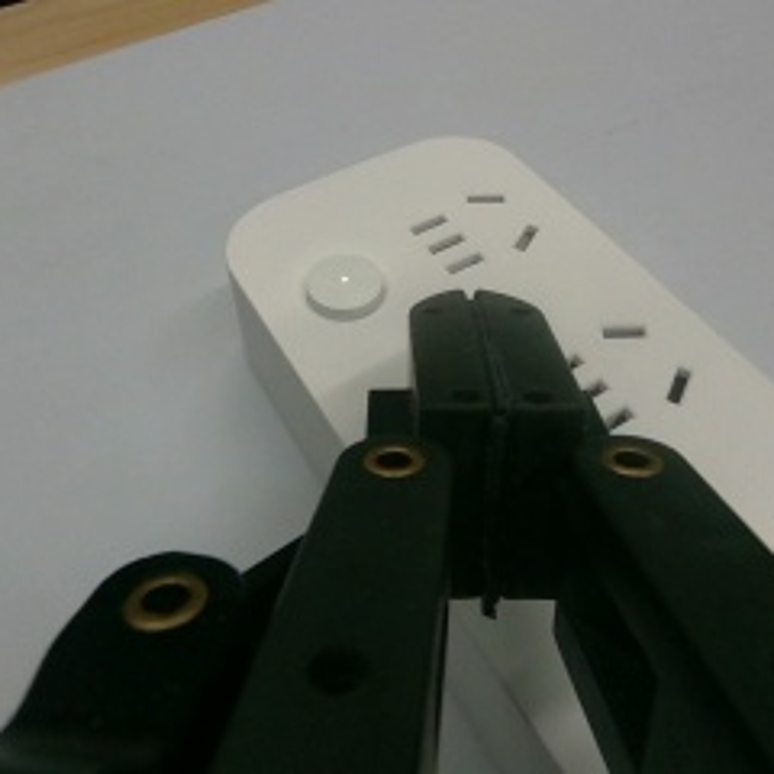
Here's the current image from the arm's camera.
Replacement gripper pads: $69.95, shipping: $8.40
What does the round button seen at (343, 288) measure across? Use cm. 1.4
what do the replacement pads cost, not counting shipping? The replacement gripper pads cost $69.95.
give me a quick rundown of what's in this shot A closed black gripper with brass-coloured rings at its joints is in front of a white power strip. The strip has a round button near one end and groups of outlet slots, and it sits on a pale grey surface. A bit of light wood-coloured material shows in the top left corner.
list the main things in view Black gripper, white power strip, pale grey surface
